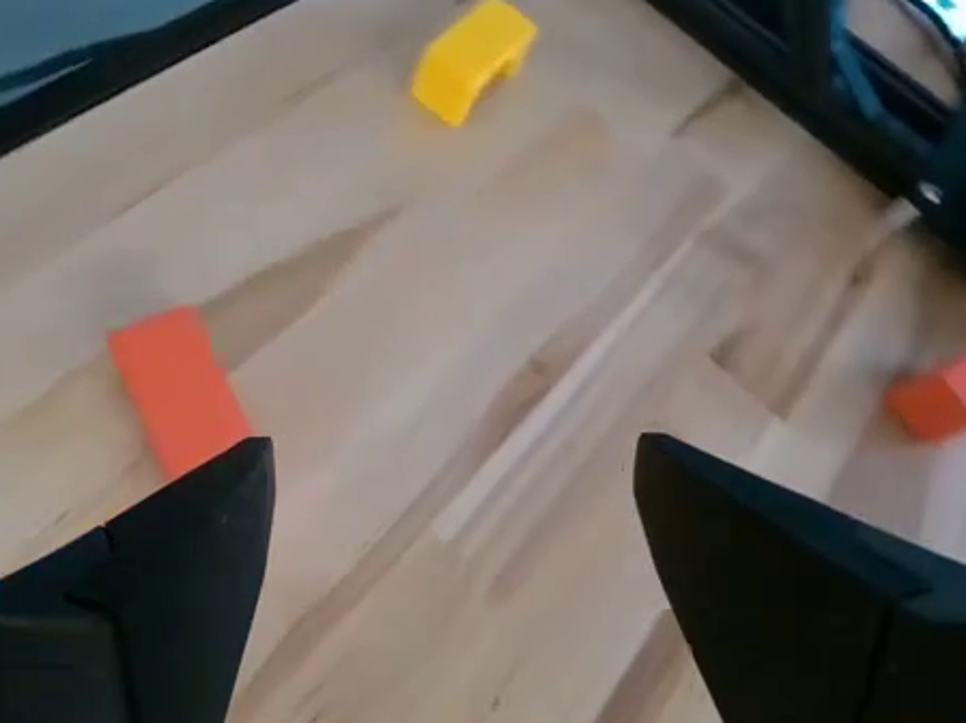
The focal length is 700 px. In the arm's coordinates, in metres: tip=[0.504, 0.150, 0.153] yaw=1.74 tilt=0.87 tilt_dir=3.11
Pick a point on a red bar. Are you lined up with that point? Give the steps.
Red bar: at (177, 392)
Where the gripper would land if lowered straight down: (324, 600)
Offset right in the picture ≈ -0.057 m
Offset up in the picture ≈ 0.060 m
Picture right, in the arm's axes = (cos(yaw), sin(yaw)) = (cos(1.74), sin(1.74)) = (-0.168, 0.986)
Picture up, in the arm's axes = (-sin(yaw), cos(yaw)) = (-0.986, -0.168)
Move = offset right · picture right + offset up · picture up = -0.057 · (-0.168, 0.986) + 0.060 · (-0.986, -0.168) = (-0.050, -0.066) m
New position = tip + move = (0.504, 0.150) + (-0.050, -0.066) = (0.454, 0.084) m
Distance to move = √((-0.050)² + (-0.066)²) = 0.083 m
Lined up (within 0.02 m)? 0.083 ≥ 0.02, so no
